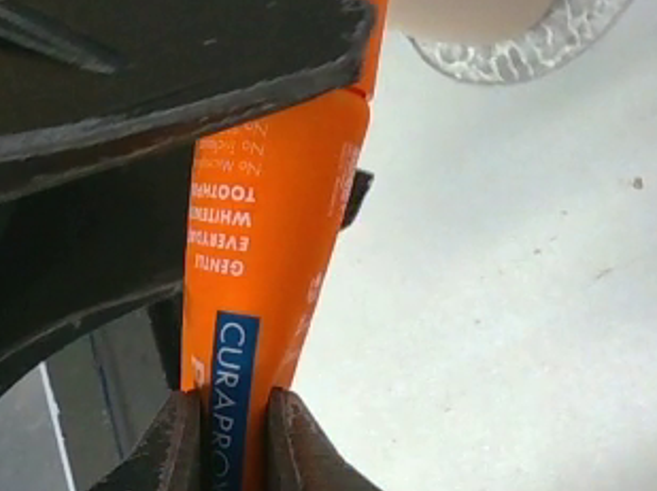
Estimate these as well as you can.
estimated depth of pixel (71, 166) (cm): 11.0
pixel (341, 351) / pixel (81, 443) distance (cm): 22.8
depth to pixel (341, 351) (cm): 41.8
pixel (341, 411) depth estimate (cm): 41.6
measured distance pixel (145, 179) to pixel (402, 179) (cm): 23.1
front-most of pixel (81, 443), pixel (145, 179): pixel (145, 179)
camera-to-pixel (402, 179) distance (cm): 40.3
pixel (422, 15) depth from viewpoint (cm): 30.6
